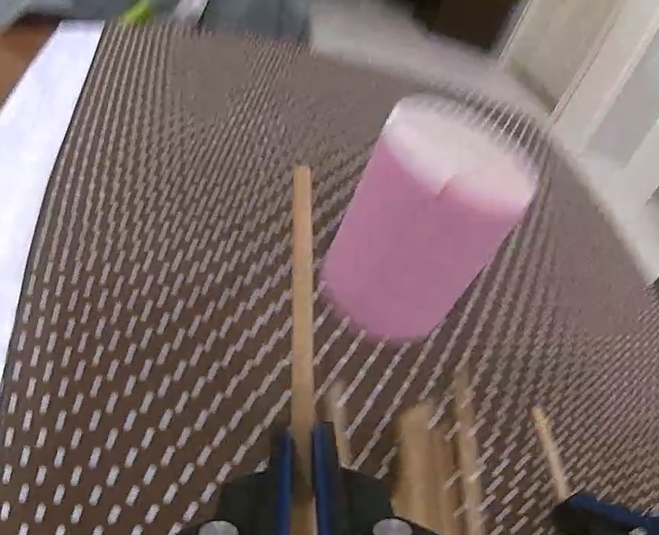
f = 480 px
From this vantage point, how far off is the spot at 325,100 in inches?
Roughly 17.1 in.

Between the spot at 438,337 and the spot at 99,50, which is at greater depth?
The spot at 99,50.

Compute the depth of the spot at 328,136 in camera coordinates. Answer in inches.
Roughly 15.3 in.

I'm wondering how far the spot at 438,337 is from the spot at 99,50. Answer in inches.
Roughly 16.1 in.

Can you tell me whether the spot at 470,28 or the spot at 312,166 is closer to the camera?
The spot at 312,166.

